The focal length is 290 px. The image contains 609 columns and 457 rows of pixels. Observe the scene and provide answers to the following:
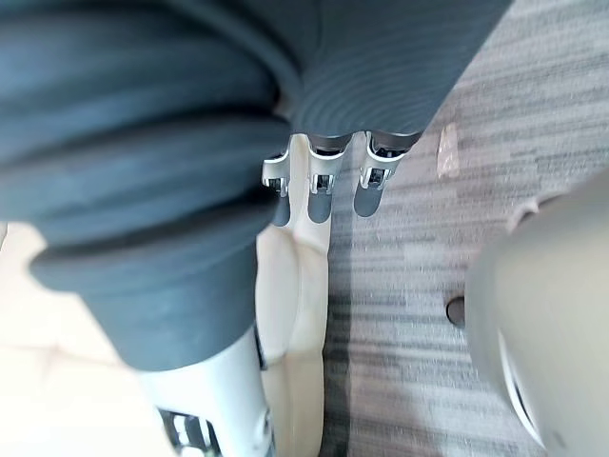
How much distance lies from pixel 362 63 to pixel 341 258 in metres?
0.555

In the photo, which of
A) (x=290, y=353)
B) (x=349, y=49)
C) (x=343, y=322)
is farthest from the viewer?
(x=343, y=322)

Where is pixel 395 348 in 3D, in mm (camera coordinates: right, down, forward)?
(181, 201, 528)

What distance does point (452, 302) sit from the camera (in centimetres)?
50.4

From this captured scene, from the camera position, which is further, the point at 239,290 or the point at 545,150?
the point at 545,150

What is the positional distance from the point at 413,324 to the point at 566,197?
42.8 cm

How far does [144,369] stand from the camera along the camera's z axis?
7.1 cm

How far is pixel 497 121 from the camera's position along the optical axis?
52.0cm

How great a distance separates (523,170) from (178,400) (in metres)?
0.609

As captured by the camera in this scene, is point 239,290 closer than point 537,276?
Yes

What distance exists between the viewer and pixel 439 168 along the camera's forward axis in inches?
21.72

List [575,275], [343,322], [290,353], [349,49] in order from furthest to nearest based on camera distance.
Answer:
[343,322]
[290,353]
[575,275]
[349,49]

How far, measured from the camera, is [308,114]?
0.248 ft

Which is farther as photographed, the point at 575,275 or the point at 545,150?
the point at 545,150

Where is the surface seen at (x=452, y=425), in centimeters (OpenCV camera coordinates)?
(25.7, 30.7, 47.4)

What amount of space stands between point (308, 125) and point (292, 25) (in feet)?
0.103

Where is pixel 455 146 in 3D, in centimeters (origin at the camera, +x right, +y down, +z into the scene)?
(30.1, -17.9, 54.5)

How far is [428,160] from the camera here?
1.853 feet

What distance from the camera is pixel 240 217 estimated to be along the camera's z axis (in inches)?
2.45

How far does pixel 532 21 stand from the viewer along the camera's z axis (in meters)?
0.523

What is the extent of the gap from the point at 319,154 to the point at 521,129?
0.544 m

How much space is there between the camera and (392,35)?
5.7cm
